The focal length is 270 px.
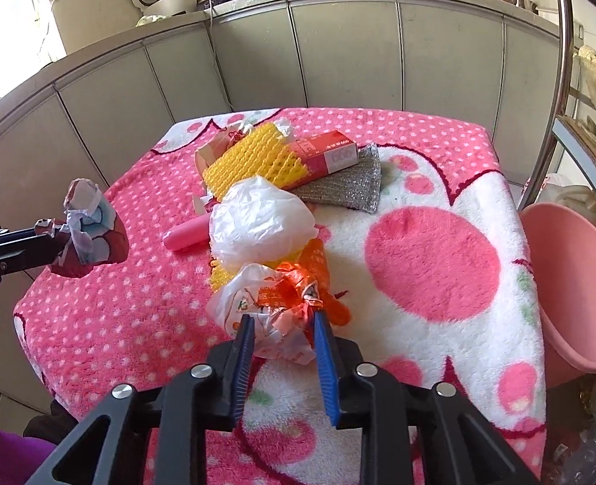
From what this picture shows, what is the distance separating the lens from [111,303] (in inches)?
7.51

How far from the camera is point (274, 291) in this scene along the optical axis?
13.6 cm

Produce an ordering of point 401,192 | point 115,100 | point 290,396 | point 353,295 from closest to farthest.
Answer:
point 290,396
point 353,295
point 401,192
point 115,100

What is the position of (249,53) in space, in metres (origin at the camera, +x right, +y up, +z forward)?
(-0.191, 0.794, 0.902)

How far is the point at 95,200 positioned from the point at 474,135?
0.40 meters

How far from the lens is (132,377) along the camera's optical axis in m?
0.14

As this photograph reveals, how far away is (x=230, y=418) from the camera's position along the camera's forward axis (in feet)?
0.20

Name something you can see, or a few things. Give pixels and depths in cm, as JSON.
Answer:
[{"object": "orange-white plastic bag", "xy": [273, 299], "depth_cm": 13.4}]

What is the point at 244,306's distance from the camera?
132 mm

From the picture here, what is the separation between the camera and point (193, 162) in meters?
0.34

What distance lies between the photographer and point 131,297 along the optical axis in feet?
0.64

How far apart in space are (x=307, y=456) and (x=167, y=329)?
12.8cm

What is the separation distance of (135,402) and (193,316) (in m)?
0.12

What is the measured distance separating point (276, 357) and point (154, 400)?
76mm

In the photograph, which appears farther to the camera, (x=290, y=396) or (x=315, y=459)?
(x=290, y=396)

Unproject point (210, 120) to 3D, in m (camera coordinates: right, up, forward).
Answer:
(-0.147, 0.212, 0.408)

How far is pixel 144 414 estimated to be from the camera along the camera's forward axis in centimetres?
5.7

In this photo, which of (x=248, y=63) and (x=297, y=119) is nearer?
(x=297, y=119)
